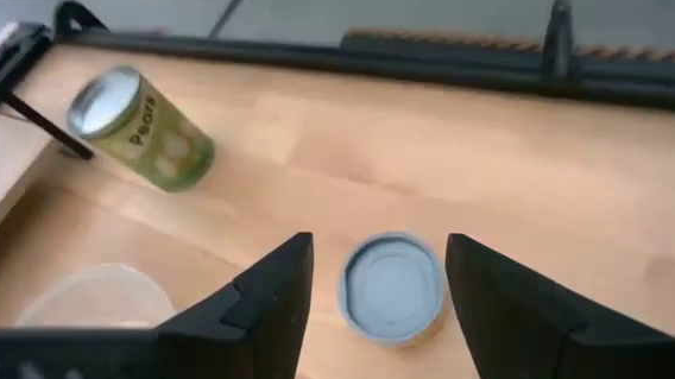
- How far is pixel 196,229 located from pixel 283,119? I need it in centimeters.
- 12.7 centimeters
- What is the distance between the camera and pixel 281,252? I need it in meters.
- 0.084 meters
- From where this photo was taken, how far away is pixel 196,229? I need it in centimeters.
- 33.8 centimeters
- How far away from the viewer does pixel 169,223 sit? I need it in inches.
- 13.9 inches
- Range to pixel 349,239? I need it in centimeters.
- 28.6 centimeters
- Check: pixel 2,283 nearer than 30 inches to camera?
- yes
